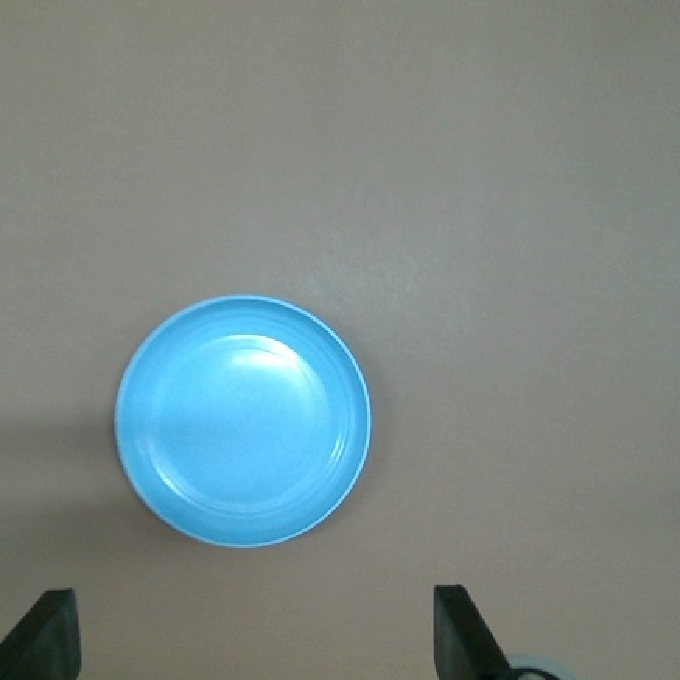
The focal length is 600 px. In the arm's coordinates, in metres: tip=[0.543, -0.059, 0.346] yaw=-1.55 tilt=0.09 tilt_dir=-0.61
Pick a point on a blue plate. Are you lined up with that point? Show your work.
Blue plate: pixel (243, 420)
Spot straight below the gripper: (259, 432)
Error right in the picture ~ -0.013 m
Error up in the picture ~ 0.009 m
Picture right, in the arm's axes = (cos(yaw), sin(yaw)) = (cos(-1.55), sin(-1.55)) = (0.021, -1.000)
Picture up, in the arm's axes = (-sin(yaw), cos(yaw)) = (1.000, 0.021)
Move = error right * picture right + error up * picture up = -0.013 * (0.021, -1.000) + 0.009 * (1.000, 0.021) = (0.009, 0.013) m
Goal = tip + move = (0.543, -0.059) + (0.009, 0.013) = (0.552, -0.046) m
Distance to move = sqrt(0.009**2 + 0.013**2) = 0.016 m
Lined up (within 0.02 m)? 0.016 < 0.02, so yes
